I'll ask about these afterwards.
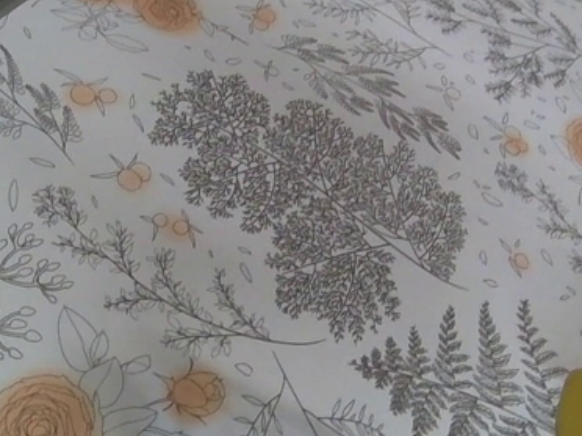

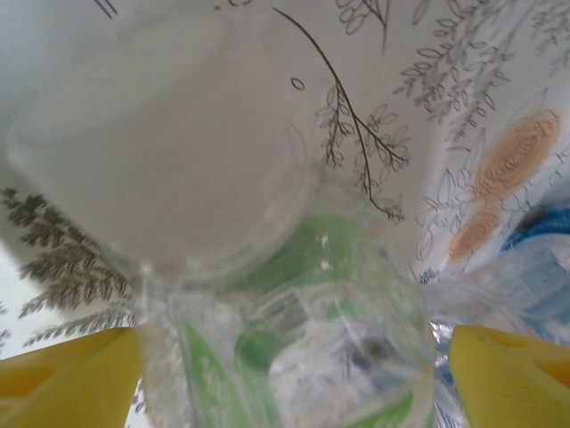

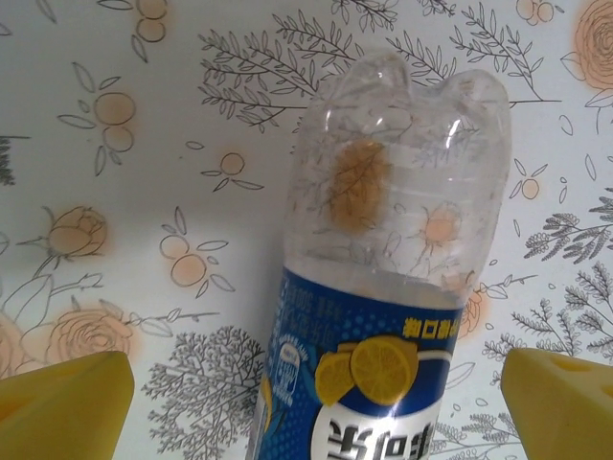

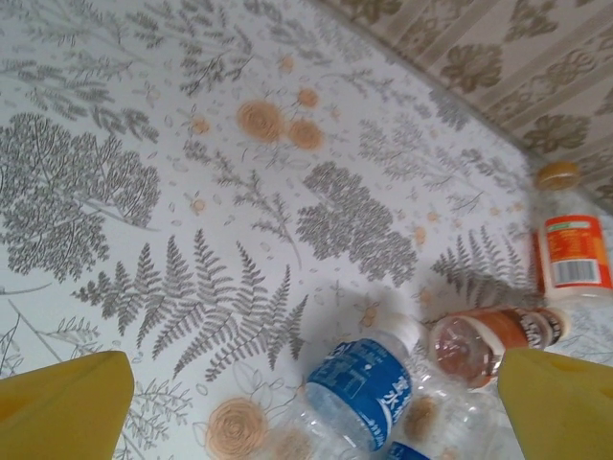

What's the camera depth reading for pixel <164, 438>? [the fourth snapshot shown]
~23.3 cm

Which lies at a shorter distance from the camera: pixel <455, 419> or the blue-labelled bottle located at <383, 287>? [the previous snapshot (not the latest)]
the blue-labelled bottle located at <383, 287>

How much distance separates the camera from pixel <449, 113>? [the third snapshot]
~15.4 cm

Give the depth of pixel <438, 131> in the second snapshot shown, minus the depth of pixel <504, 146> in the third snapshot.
-5.4 cm

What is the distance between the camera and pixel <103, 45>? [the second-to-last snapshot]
~12.3 cm

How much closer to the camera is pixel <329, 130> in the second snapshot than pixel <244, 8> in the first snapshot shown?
22.2 cm

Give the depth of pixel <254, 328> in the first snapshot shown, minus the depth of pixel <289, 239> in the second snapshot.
14.4 cm

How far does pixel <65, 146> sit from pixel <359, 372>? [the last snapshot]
~24.7 cm

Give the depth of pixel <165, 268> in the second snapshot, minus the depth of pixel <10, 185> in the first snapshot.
-14.8 cm

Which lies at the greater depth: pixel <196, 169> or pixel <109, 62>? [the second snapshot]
pixel <196, 169>

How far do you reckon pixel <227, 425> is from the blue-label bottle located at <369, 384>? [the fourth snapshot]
~10.0 cm

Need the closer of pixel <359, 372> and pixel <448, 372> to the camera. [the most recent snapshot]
pixel <359, 372>

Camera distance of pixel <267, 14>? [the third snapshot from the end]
~6.8 cm

